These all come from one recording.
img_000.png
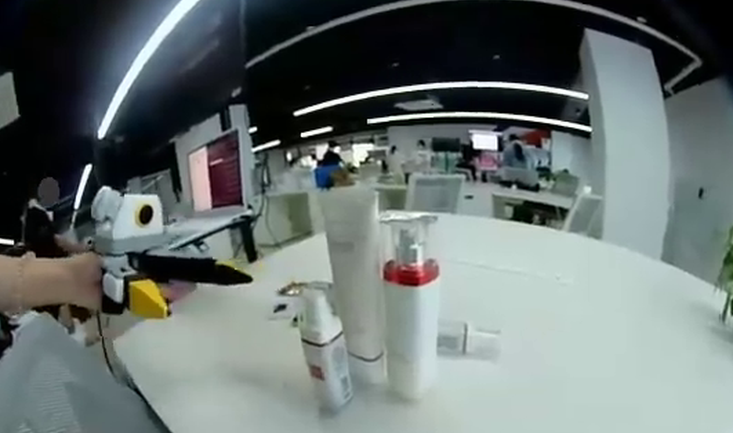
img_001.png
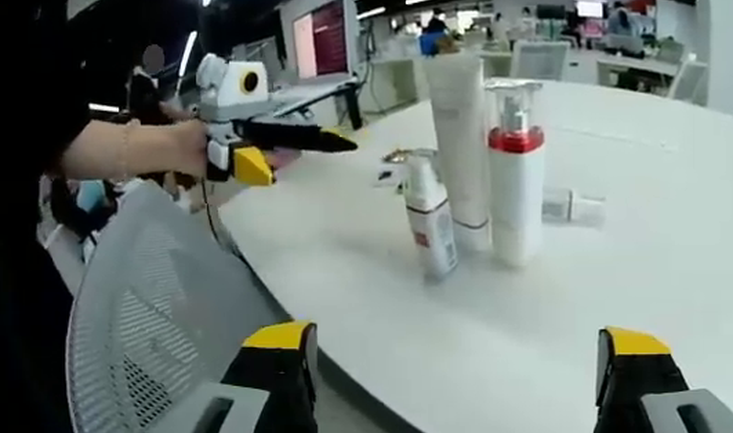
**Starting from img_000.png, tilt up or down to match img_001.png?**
Down.

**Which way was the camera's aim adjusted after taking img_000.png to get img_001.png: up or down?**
Down.

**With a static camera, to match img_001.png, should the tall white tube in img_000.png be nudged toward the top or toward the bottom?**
Toward the top.

